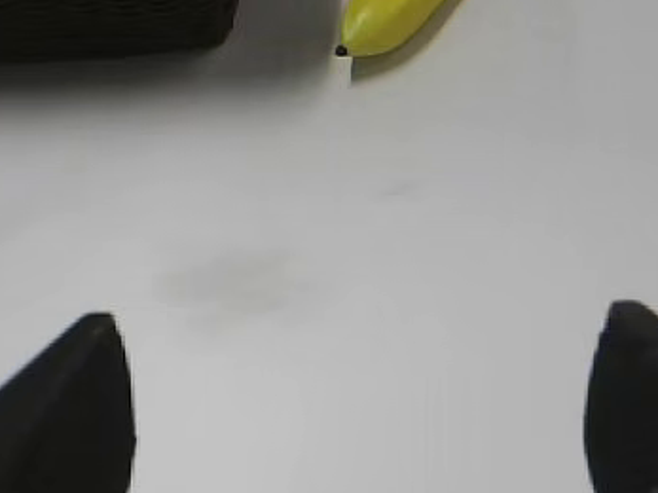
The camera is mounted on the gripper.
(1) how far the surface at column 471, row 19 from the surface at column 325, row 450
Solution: 235 millimetres
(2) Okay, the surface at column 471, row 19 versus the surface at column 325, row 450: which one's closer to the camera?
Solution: the surface at column 325, row 450
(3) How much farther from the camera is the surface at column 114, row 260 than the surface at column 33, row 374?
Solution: 305 millimetres
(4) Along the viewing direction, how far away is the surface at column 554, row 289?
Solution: 377 millimetres
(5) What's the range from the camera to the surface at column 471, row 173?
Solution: 413 millimetres
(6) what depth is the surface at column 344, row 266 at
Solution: 394 millimetres
